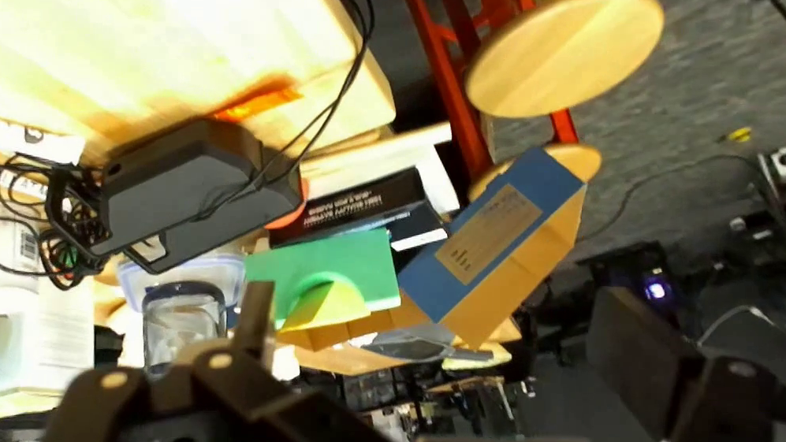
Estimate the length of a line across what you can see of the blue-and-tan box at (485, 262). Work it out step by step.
Physical size ≈ 23.4 cm
Endpoints: (431, 319), (571, 173)
Size in pixels = √((571 - 431)² + (319 - 173)²) = 202 px
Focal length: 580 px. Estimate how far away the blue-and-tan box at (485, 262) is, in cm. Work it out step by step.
Depth = focal length · physical size / size in pixels = 580 · 23.4 / 202 = 67.2 cm
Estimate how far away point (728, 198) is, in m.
3.67
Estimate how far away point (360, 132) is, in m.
0.52
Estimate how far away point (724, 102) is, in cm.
252.7
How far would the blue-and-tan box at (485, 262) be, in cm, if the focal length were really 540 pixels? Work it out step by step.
Depth = focal length · physical size / size in pixels = 540 · 23.4 / 202 = 62.6 cm
